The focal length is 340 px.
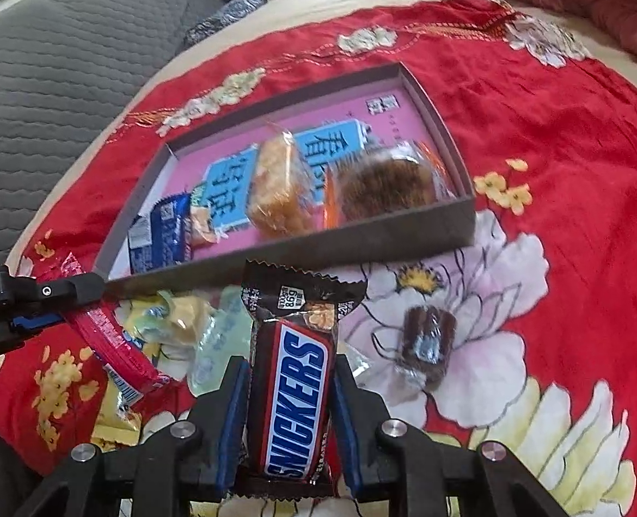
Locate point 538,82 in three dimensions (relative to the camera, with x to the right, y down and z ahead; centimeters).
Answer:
(23.4, -18.6, 25.8)

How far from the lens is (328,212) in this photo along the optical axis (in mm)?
209

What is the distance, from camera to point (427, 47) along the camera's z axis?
0.353m

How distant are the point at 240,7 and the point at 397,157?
4.535ft

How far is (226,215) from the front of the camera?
27.4 centimetres

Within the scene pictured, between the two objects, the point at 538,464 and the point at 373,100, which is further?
the point at 373,100

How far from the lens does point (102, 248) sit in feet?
0.874

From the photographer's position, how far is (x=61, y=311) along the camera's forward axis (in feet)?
0.475

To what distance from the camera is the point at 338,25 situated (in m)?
0.511

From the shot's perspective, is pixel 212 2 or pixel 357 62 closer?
pixel 357 62

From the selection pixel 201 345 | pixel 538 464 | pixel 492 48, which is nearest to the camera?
pixel 538 464

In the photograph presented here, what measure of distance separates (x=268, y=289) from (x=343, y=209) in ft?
0.352

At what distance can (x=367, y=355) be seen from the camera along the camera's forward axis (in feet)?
0.539

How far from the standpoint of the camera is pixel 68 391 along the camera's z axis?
0.200 metres

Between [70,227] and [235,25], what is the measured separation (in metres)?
0.999

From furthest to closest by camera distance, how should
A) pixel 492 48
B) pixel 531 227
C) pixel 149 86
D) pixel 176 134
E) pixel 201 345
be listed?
pixel 149 86
pixel 176 134
pixel 492 48
pixel 201 345
pixel 531 227

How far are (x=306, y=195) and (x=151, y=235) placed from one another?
0.407 ft

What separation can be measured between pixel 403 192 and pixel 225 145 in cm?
25.0

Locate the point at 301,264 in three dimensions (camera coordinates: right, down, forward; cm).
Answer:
(-1.0, 0.4, 20.4)

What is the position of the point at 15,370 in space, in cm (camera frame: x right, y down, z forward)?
(-34.3, 12.3, 24.7)

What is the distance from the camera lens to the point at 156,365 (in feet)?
0.666

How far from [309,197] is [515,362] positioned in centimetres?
15.9

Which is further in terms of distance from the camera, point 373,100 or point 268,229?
point 373,100
